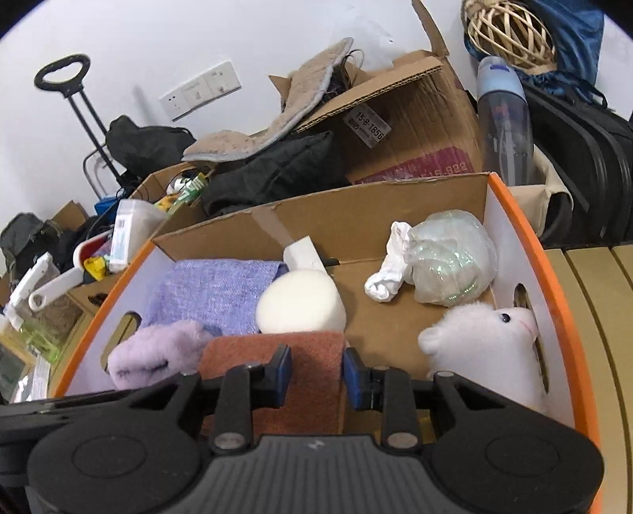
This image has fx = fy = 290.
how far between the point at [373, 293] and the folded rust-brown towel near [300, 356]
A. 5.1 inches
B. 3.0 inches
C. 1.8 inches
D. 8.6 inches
B. 3.0 inches
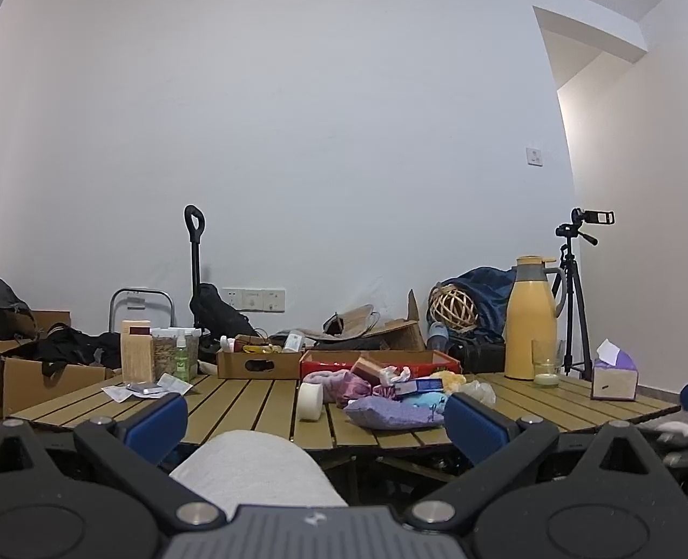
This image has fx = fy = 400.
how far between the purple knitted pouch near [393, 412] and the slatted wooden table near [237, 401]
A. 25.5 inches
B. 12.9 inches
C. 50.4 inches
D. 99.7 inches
B. 12.9 inches
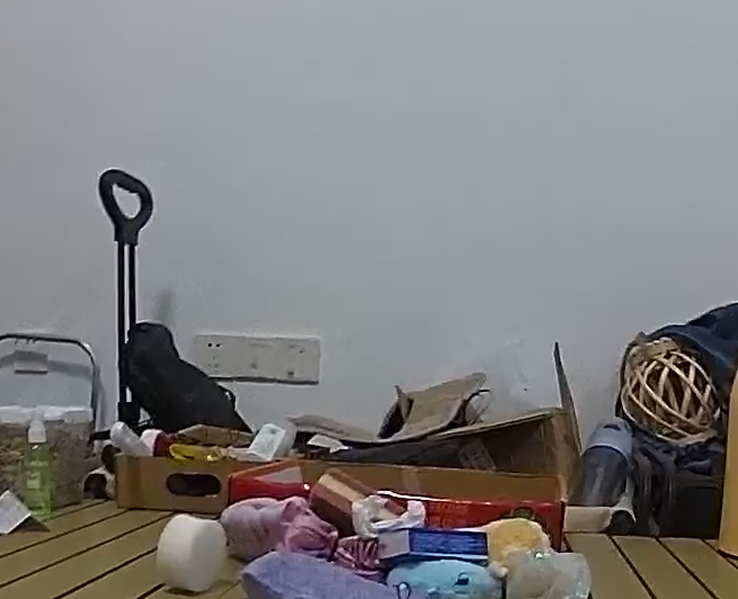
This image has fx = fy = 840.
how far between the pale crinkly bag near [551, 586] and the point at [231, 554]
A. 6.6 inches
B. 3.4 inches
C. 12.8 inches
C. 12.8 inches
